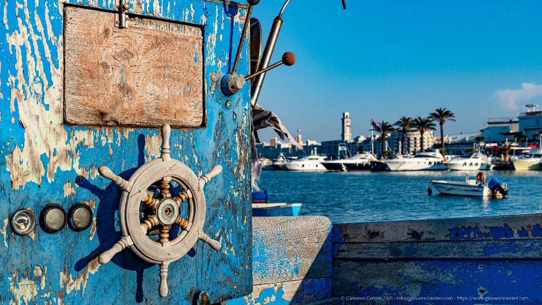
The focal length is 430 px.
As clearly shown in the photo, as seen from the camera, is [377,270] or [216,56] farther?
[377,270]

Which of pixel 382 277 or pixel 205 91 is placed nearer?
pixel 205 91

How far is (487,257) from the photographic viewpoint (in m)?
3.10

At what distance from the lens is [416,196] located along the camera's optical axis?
1428 inches

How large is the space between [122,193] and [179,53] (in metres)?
0.87

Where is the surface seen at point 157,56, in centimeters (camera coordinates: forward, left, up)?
(244, 64, 54)

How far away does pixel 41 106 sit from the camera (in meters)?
2.11

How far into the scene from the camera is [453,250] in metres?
3.14

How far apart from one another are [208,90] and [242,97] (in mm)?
229

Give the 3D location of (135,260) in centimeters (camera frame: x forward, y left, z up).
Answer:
(237, 74, -59)

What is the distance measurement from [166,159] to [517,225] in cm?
247

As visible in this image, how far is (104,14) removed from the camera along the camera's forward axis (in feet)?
7.48

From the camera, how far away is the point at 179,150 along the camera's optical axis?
2.47 metres

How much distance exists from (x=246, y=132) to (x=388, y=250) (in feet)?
4.69

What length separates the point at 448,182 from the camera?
32031 mm

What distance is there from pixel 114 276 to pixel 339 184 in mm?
54190

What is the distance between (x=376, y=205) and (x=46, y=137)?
3116cm

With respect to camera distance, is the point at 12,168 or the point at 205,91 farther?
the point at 205,91

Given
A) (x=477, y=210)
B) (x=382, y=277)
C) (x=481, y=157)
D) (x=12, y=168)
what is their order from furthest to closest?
1. (x=481, y=157)
2. (x=477, y=210)
3. (x=382, y=277)
4. (x=12, y=168)

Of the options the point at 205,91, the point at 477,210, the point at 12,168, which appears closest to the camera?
the point at 12,168

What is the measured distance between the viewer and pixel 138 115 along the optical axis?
2379mm

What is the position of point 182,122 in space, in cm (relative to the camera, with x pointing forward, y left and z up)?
(251, 51, 17)

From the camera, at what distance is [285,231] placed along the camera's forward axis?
323 centimetres
